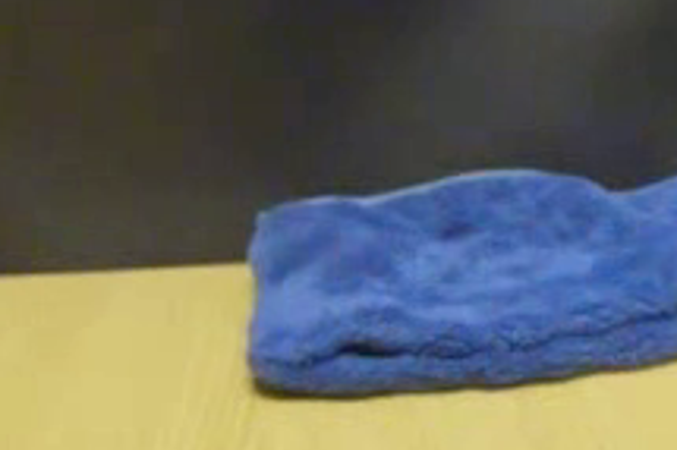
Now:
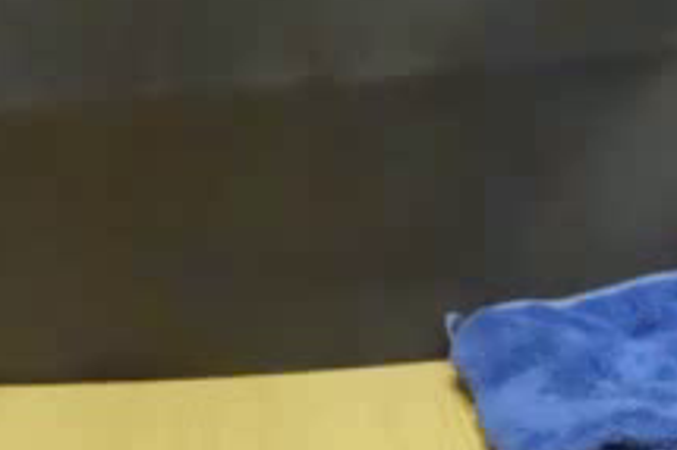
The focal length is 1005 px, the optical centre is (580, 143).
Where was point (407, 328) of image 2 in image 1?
[225, 227]
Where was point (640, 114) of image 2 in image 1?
[460, 5]
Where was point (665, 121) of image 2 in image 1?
[489, 12]
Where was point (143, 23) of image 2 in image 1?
out of view
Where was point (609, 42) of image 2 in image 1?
out of view
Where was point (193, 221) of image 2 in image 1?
[0, 116]
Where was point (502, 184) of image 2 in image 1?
[308, 77]
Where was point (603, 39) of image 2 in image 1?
out of view
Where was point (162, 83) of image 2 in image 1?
out of view
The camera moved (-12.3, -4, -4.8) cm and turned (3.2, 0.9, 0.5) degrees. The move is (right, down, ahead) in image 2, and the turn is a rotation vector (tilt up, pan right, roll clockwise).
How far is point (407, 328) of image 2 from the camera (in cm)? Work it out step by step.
In image 1: (225, 227)
Lens distortion: too large to triangulate
Estimated depth ≈ 62.9 cm
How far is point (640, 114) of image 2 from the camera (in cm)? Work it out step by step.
In image 1: (460, 5)
Lens distortion: too large to triangulate
Estimated depth ≈ 65.6 cm
